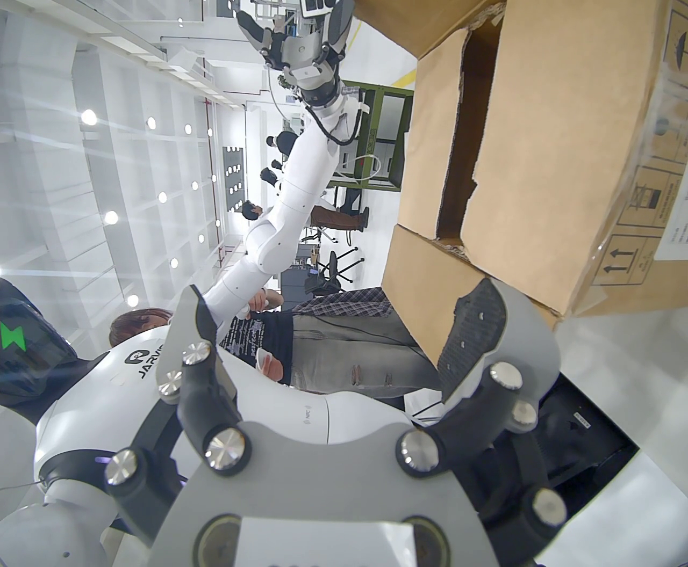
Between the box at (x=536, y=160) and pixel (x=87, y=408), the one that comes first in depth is the box at (x=536, y=160).
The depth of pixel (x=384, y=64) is two hundred forty-one centimetres.
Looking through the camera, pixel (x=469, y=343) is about nine centimetres away.
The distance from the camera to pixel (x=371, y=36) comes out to two hundred seventy-two centimetres.
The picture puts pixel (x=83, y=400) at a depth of thirty-three centimetres.
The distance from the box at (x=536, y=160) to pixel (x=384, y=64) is three hundred three centimetres.
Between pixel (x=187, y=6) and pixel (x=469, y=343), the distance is seven hundred thirty-one centimetres.
